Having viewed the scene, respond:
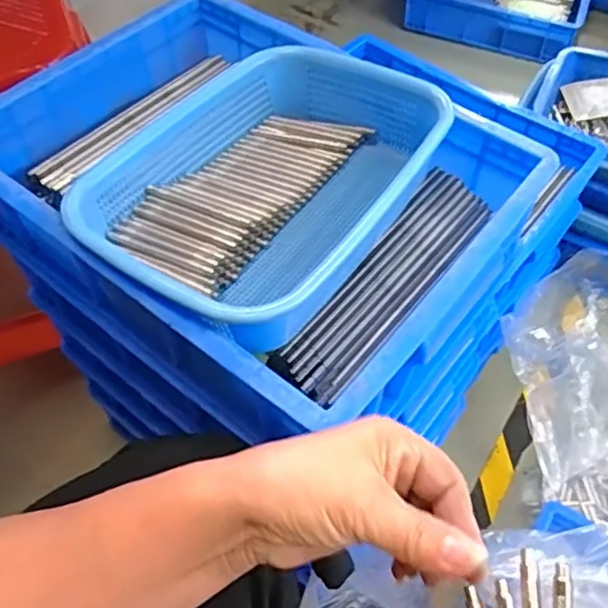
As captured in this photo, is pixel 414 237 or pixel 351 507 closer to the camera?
pixel 351 507

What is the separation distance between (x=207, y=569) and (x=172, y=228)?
0.266 meters

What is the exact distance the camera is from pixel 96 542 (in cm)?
30.8

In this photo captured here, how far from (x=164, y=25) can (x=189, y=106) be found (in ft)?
0.457

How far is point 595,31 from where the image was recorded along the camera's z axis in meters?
1.558

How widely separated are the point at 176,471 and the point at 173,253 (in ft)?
0.642

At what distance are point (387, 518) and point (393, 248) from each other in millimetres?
272

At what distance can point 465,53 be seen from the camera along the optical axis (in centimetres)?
148.8

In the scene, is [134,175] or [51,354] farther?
[51,354]

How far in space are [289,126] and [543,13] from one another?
1181 millimetres

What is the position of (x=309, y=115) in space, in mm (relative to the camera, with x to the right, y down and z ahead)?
(5, -180, 595)

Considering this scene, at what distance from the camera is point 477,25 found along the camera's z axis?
56.24 inches

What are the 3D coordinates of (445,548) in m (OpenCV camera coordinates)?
(0.063, 0.108, 0.283)

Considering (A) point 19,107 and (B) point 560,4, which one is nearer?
(A) point 19,107

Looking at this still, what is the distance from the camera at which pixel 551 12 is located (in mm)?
1454

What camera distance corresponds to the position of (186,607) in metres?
0.322

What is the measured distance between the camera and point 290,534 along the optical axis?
0.293m

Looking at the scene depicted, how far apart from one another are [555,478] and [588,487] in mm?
64

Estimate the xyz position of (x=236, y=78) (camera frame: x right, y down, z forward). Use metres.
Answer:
(-0.061, -0.203, 0.559)

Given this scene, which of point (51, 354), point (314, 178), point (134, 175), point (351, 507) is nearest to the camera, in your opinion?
point (351, 507)

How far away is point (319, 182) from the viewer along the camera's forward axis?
0.554 metres

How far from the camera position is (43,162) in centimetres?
57.0

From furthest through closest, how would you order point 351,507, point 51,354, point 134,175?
point 51,354 → point 134,175 → point 351,507
